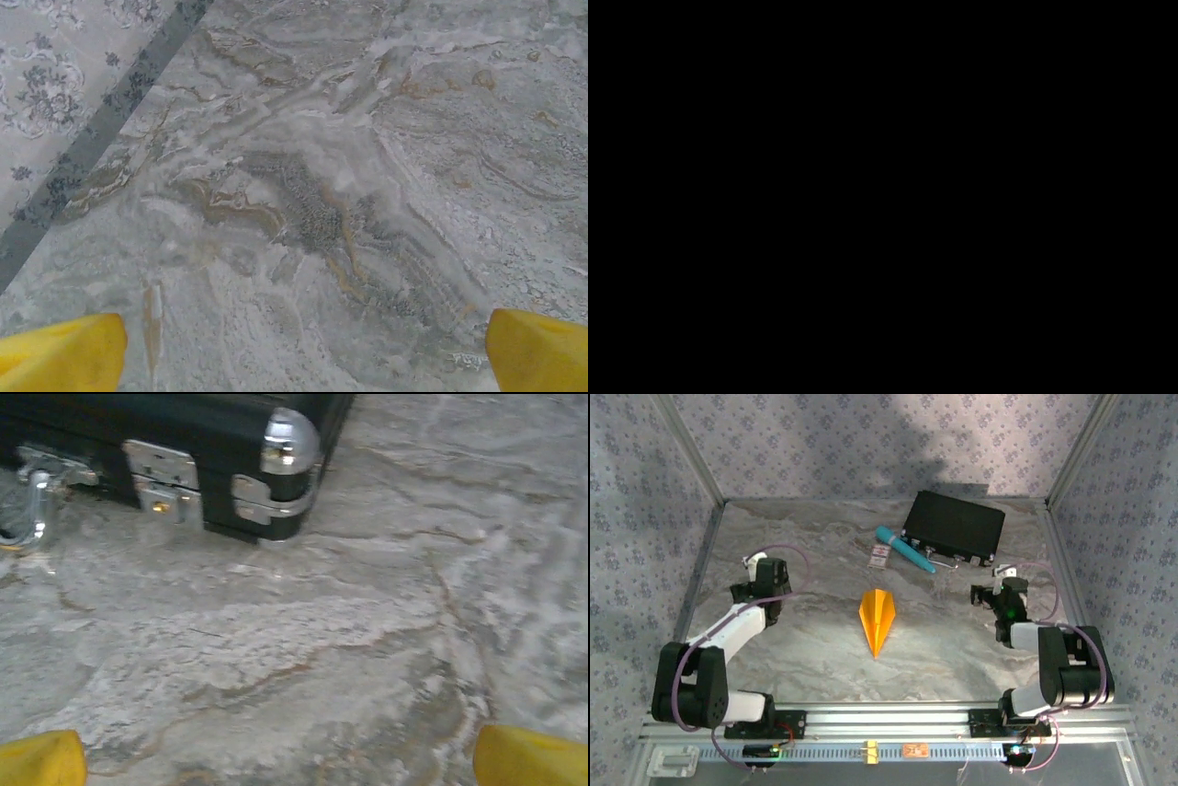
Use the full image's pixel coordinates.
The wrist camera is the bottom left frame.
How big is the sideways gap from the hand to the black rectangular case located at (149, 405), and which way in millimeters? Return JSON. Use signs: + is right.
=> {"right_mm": -43}
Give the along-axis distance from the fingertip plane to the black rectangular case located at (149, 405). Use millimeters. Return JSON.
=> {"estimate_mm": 82}
